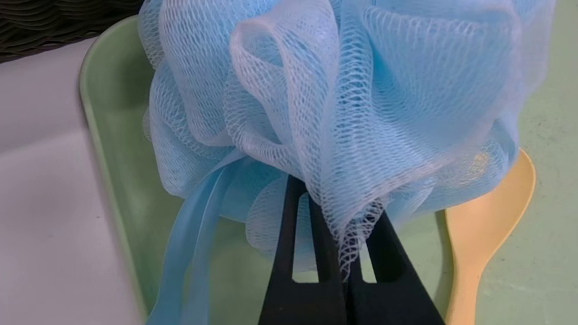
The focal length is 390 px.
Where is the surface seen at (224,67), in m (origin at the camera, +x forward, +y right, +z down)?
(0.109, -0.018, -0.026)

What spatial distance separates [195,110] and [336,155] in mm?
48

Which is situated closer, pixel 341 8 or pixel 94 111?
pixel 341 8

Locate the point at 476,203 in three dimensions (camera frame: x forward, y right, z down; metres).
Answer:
(0.173, 0.086, 0.019)

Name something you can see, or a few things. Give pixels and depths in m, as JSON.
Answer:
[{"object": "blue bath pouf", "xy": [342, 85], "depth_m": 0.095}]

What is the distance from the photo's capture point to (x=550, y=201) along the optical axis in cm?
18.1

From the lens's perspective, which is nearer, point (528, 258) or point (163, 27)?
point (163, 27)

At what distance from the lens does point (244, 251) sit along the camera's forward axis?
0.165 meters

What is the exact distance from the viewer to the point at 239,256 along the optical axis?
0.165 metres

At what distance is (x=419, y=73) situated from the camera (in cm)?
9.0

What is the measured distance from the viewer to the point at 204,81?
0.112 m

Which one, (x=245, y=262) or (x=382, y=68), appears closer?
(x=382, y=68)

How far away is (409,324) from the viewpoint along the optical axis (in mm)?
73

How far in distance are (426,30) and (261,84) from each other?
4.1 cm

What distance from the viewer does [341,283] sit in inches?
3.27

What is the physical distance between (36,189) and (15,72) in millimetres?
62

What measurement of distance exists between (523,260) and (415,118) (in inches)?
4.75

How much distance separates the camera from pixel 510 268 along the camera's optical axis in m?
0.170
